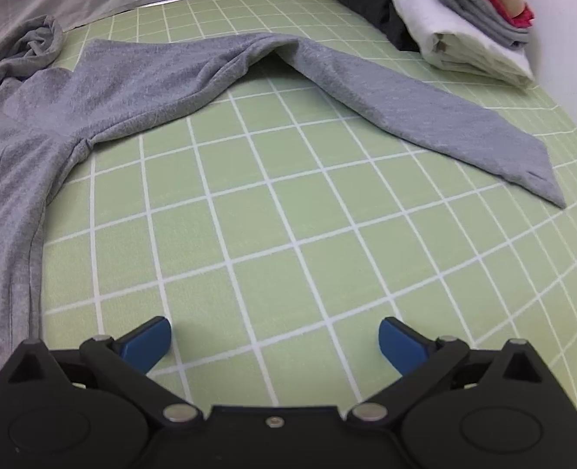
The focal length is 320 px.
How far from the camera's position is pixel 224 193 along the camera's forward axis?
0.190 m

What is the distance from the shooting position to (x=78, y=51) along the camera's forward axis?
292mm

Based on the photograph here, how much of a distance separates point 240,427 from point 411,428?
0.031 meters

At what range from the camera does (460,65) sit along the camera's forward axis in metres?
0.312

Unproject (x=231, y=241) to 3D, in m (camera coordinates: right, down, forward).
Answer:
(-0.031, 0.003, 0.174)

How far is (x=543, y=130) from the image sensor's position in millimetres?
292

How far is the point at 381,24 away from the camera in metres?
0.343

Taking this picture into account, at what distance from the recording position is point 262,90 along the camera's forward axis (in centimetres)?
24.9

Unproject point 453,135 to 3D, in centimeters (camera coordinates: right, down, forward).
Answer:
(13.8, -8.3, 23.7)

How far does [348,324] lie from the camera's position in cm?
15.5

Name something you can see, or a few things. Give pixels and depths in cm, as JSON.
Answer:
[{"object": "green-gridded desk", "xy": [314, 242], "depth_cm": 17.7}, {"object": "outstretched sleeve", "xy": [422, 112], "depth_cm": 25.0}]

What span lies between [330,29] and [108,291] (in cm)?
36.5

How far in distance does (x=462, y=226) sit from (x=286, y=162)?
12.5 cm

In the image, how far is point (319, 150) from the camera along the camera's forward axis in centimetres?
21.6

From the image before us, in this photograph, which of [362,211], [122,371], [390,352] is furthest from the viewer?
[362,211]

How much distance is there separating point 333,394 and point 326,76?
0.210 meters

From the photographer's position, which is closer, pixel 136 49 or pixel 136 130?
pixel 136 130

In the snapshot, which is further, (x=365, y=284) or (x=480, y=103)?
(x=480, y=103)
